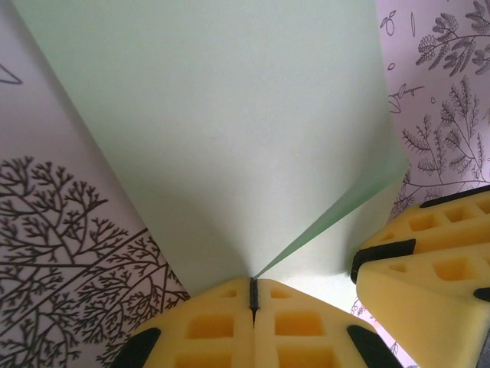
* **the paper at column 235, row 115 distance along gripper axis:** 0.4 inches
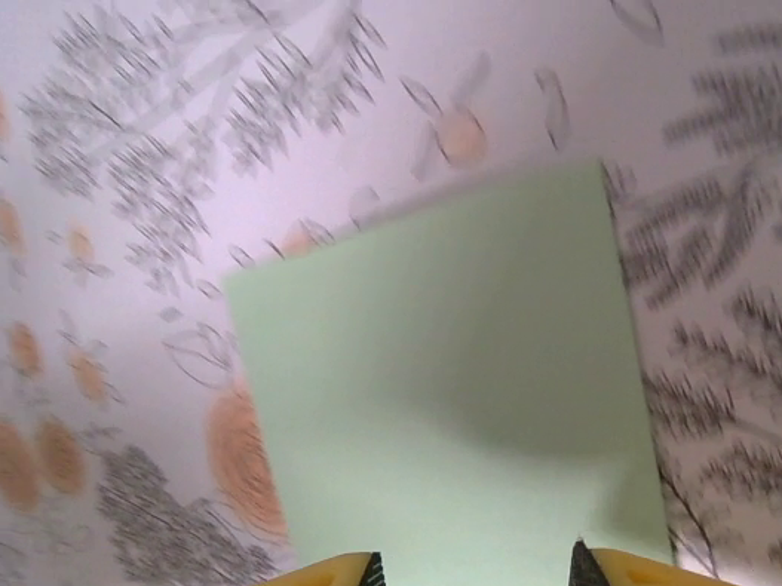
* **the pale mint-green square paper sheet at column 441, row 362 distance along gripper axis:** 1.4 inches
